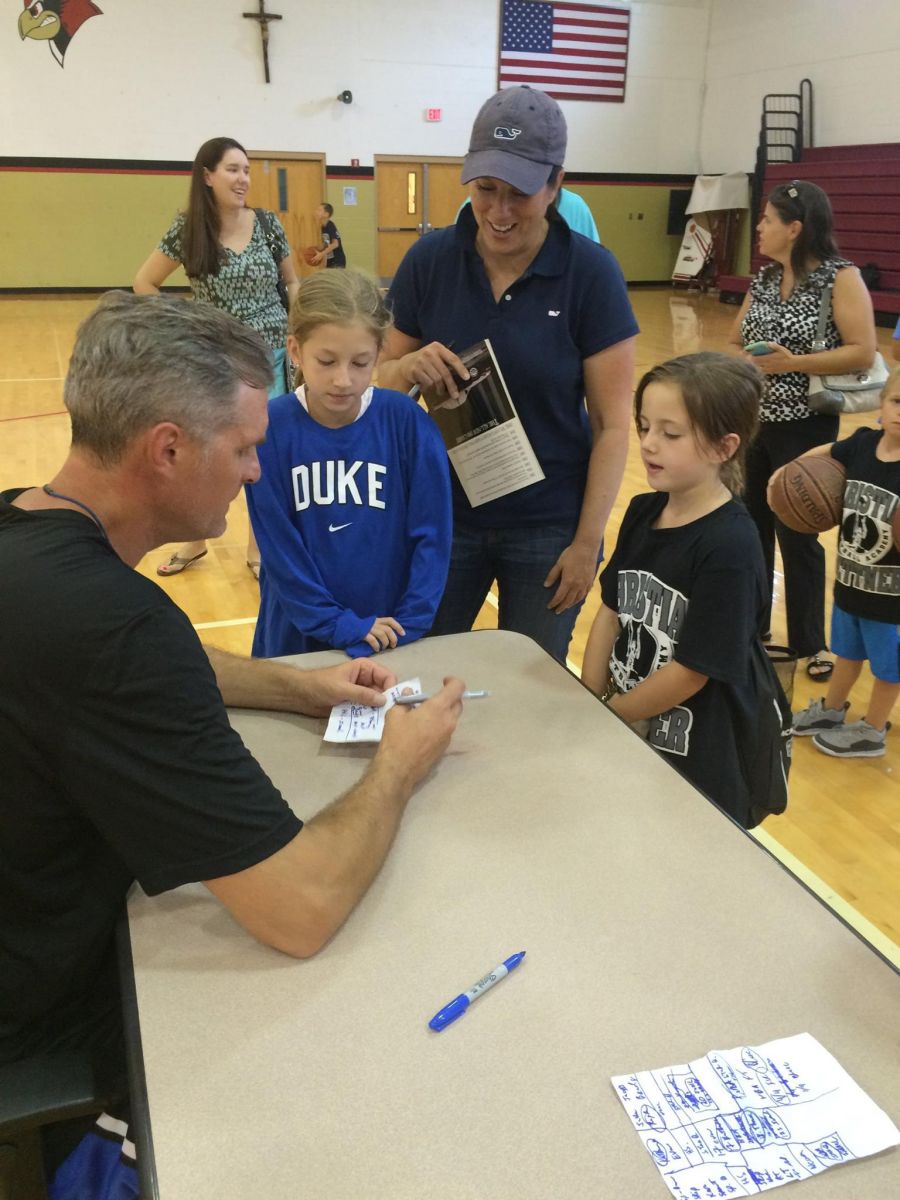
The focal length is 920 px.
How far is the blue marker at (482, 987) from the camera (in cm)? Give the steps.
Edges: (429, 1030), (526, 954)
Physical size across the view ≈ 14.5 cm
Size in the image = √((526 − 429)² + (1030 − 954)²) = 123 px
Distance from the camera = focal length × physical size ÷ size in the image = 920 × 14.5 ÷ 123 = 108.5 cm
